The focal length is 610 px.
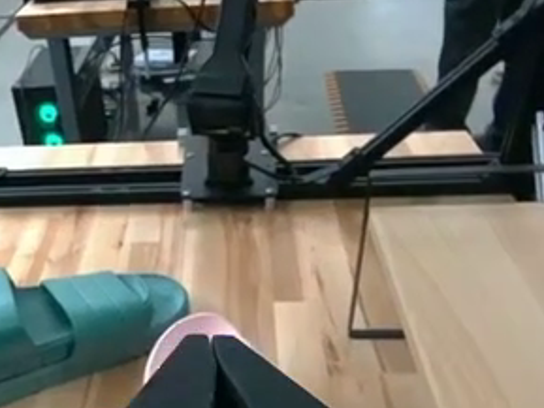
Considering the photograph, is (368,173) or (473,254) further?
(368,173)

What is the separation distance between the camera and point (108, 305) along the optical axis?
1.812 ft

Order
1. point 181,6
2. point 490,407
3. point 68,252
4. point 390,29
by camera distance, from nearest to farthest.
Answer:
point 490,407, point 68,252, point 181,6, point 390,29

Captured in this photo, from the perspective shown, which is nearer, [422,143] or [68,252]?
[68,252]

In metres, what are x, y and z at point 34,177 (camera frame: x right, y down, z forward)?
(-0.348, -0.040, 0.859)

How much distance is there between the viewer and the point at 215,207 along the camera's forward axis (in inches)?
32.35

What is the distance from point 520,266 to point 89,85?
210.3 centimetres

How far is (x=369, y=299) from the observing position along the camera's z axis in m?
0.668

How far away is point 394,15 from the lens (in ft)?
14.669

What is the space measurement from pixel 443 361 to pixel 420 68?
3407 millimetres

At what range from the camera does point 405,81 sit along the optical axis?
3.318 metres

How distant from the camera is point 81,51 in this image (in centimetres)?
227.1

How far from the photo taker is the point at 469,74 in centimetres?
76.7

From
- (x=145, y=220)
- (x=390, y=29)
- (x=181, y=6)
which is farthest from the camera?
(x=390, y=29)

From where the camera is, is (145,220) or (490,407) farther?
(145,220)

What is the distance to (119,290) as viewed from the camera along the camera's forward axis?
57.3 centimetres

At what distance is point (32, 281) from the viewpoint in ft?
2.216

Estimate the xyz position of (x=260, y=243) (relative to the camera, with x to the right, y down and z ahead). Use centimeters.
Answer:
(-1.6, 4.9, 75.4)

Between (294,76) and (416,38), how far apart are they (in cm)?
95.0

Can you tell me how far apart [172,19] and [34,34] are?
1.336 feet

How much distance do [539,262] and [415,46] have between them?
3640 millimetres

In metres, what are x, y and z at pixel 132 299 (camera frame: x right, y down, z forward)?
(-0.134, 0.092, 0.568)

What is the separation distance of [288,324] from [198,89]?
1.025ft
